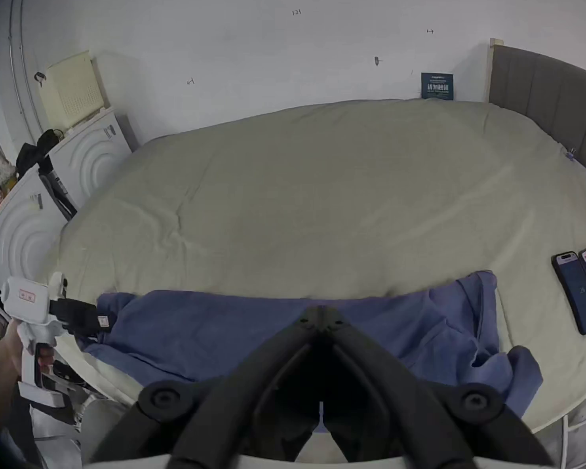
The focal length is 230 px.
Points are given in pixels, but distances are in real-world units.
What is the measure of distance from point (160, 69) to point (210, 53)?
1.184 ft

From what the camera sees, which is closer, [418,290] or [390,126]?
[418,290]

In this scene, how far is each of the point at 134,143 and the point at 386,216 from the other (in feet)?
5.776

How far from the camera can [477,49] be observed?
552mm

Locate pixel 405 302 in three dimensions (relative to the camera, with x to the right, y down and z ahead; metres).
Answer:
(0.121, 0.079, 0.222)

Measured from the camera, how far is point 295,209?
417 millimetres

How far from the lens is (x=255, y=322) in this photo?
0.917 feet

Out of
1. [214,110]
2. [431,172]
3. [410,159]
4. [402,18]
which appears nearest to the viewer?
[431,172]

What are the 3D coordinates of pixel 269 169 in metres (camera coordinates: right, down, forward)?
(-0.061, -0.161, 0.544)

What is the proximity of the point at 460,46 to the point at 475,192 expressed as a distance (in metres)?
0.928

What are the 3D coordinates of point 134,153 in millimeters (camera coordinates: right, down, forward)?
(-976, -447, 1095)

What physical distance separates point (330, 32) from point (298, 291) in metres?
1.052

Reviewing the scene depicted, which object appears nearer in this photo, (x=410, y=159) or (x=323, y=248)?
(x=323, y=248)

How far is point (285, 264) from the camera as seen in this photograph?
0.338 m

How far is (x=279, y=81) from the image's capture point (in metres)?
0.923

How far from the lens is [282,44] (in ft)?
2.570

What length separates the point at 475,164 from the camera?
14.78 inches

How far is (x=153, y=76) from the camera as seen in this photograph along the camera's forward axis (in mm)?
952

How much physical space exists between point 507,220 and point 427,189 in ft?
0.543

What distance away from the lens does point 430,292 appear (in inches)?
8.59

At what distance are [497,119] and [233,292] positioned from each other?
95.0 centimetres

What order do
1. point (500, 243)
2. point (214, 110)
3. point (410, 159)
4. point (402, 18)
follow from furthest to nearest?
1. point (214, 110)
2. point (402, 18)
3. point (410, 159)
4. point (500, 243)
